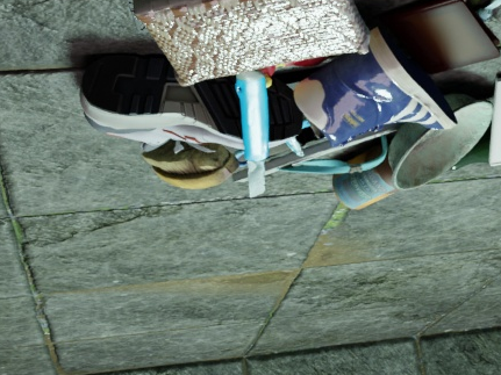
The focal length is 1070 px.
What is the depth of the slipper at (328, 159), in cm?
135.0
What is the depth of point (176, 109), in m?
1.095
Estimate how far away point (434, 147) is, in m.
1.293
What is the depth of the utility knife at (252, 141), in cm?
107.5
